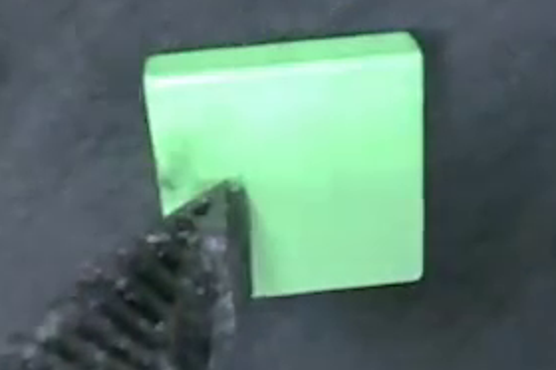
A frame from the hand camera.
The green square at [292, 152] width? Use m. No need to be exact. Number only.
0.04
